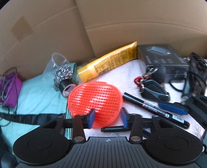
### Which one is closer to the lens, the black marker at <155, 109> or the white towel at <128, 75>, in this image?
the black marker

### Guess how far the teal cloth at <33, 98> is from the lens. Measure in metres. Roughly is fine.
The depth is 0.24 m.

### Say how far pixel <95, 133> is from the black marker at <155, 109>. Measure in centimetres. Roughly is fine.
Somewhere around 11 cm.

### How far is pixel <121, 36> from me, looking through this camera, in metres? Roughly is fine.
About 0.20 m from the camera.

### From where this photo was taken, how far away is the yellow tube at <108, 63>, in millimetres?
The depth is 211 mm.

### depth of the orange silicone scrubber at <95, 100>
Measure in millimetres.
Its depth is about 164 mm.

